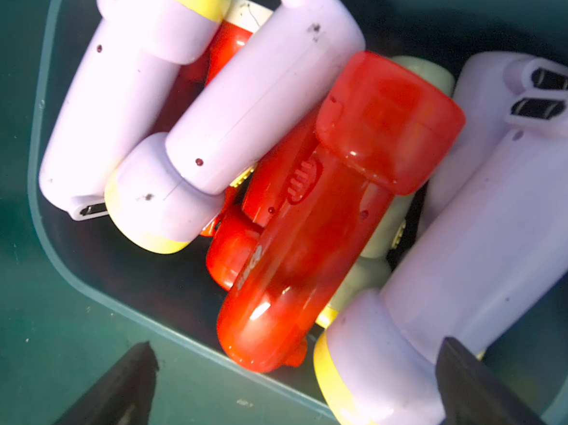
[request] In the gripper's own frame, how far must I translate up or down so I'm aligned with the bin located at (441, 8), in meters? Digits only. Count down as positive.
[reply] -0.089
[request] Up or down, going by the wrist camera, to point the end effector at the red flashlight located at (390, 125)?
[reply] up
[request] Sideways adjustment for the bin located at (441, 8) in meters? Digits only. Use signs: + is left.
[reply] -0.056
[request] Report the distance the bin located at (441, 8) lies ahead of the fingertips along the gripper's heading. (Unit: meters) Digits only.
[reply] 0.081
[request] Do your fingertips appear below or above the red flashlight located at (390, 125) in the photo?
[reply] below
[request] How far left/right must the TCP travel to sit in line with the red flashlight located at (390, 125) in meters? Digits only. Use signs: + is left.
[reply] -0.029
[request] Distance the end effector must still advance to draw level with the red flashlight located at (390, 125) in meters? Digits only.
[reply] 0.040
